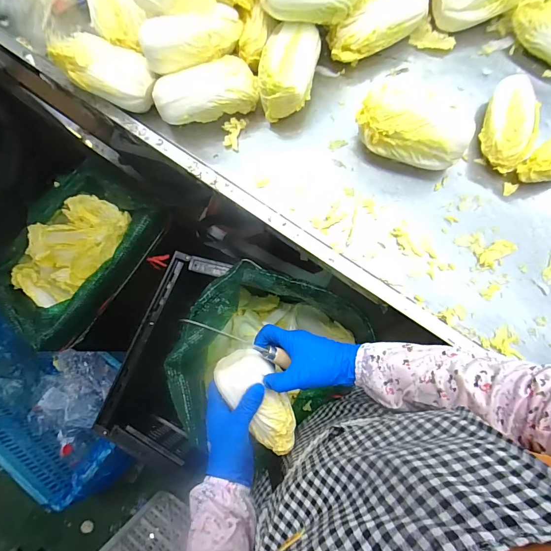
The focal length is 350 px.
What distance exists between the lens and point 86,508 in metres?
1.268

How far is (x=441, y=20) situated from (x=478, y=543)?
25.40 inches

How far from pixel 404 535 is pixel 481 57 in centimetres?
63.8

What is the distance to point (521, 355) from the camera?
1.491 ft

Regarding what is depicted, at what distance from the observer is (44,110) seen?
1380 millimetres

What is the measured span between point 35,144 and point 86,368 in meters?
0.690

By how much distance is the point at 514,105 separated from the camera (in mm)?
480

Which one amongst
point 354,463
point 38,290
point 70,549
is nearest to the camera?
point 354,463

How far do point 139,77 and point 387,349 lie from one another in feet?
1.673

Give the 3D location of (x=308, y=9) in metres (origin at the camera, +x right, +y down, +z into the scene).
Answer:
(0.044, -0.339, 0.490)

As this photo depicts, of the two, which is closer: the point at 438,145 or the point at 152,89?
the point at 438,145

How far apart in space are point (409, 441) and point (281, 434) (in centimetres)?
20.1

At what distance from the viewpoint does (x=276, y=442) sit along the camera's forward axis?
0.434m

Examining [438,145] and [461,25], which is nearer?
[438,145]

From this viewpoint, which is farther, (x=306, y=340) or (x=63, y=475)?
(x=63, y=475)

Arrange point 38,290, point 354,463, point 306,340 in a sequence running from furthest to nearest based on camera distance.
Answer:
point 38,290 → point 306,340 → point 354,463

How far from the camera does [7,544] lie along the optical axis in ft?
4.023

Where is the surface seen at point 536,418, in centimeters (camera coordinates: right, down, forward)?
(22.4, 12.4, 29.3)

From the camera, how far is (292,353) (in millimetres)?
424

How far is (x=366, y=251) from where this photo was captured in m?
0.503

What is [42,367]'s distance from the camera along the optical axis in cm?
134.8

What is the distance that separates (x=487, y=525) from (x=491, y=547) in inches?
0.54

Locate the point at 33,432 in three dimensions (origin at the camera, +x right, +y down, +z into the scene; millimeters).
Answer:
(-794, 522, 1122)
